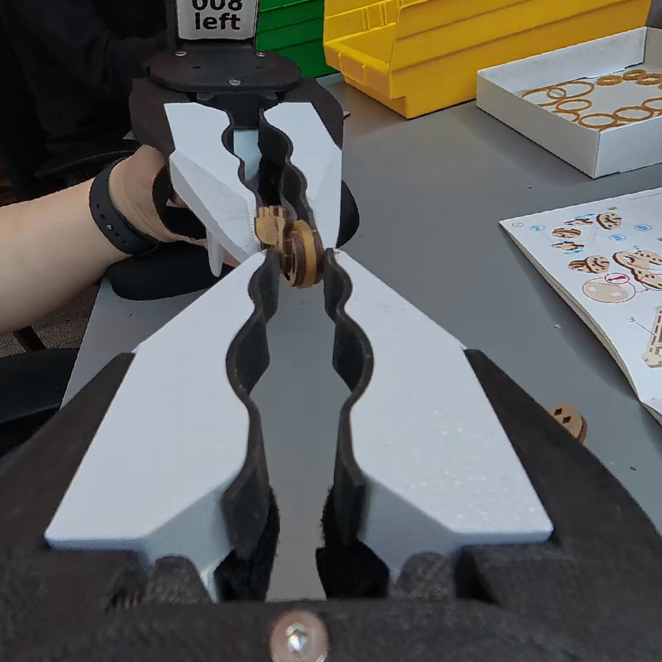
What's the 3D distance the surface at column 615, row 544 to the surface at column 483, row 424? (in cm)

~2.2 cm

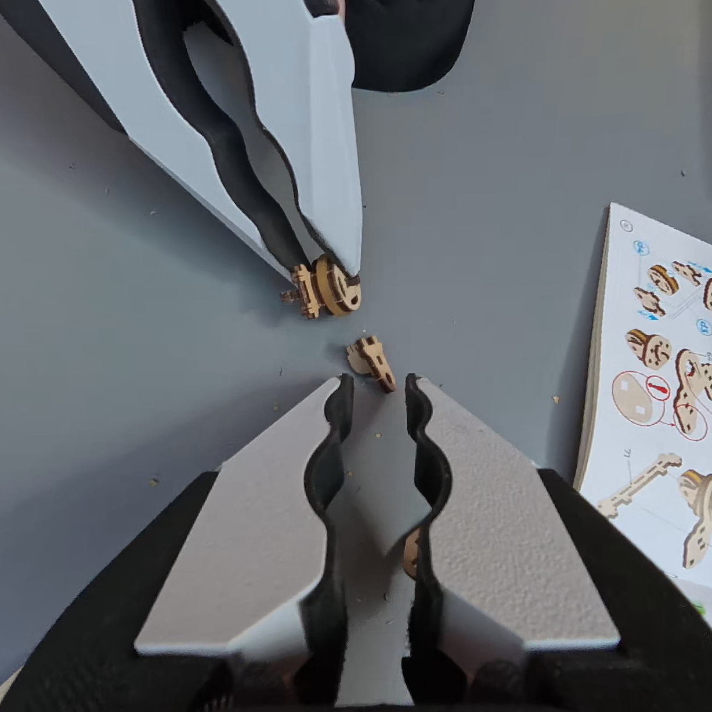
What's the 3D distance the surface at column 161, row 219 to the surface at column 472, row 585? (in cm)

~16.2 cm

